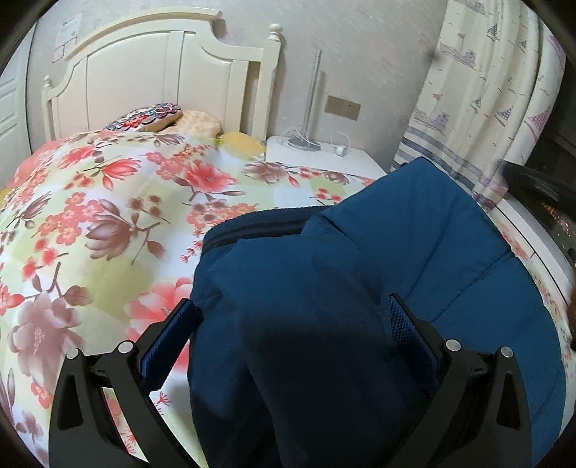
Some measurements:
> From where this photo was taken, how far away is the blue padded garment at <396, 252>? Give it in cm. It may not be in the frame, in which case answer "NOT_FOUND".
13.0 centimeters
